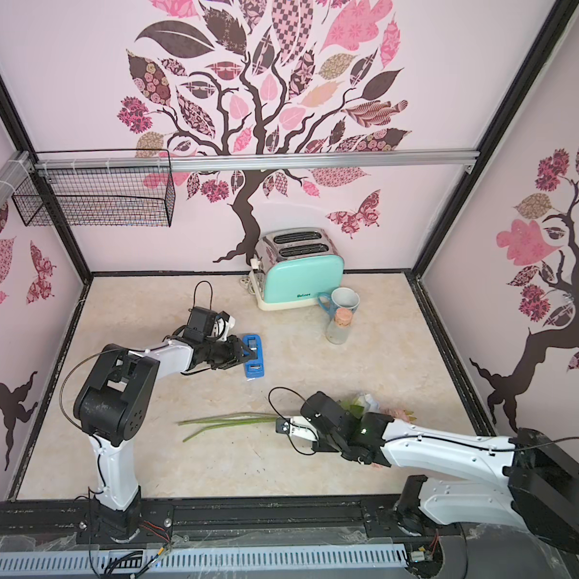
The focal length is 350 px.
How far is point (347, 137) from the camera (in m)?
0.926
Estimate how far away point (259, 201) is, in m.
1.078
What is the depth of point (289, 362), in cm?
101.3
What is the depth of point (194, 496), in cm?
79.8
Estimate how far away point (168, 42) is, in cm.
75.2
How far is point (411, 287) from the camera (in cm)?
120.6
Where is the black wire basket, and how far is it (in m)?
(83, 190), 0.963 m
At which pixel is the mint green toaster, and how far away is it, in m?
(291, 267), 1.004 m
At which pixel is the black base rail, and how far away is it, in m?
(362, 520), 0.757 m
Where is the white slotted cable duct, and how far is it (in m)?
(371, 554), 0.718 m
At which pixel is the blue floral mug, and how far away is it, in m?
(346, 297), 1.058 m
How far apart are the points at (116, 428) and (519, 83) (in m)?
1.106
